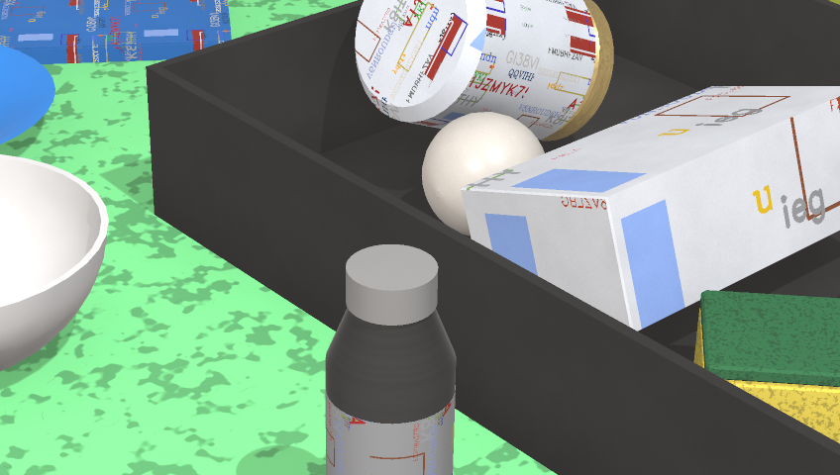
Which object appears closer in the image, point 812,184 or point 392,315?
point 392,315

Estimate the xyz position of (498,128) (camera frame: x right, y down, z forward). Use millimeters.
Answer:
(35, -48, 841)

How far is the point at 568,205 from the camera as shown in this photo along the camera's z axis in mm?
748

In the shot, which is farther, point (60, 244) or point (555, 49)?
point (555, 49)

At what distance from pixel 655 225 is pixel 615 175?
28 mm

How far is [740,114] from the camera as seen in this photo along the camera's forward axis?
2.689ft

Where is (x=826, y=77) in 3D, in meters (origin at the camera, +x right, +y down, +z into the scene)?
(0.200, -0.079, 0.941)

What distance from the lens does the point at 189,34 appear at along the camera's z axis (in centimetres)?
104.6

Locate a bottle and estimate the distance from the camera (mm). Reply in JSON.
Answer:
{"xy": [390, 370], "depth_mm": 618}

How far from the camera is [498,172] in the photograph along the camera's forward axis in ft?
2.655

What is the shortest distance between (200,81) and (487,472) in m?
0.252

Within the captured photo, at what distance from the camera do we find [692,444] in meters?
0.653

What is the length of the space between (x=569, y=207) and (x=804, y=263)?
155 mm

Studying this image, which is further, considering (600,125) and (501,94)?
(600,125)

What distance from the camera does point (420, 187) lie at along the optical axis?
2.981 feet

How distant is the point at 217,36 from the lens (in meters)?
1.044

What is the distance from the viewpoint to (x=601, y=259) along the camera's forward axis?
0.743 metres

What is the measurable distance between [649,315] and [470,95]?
0.155 meters
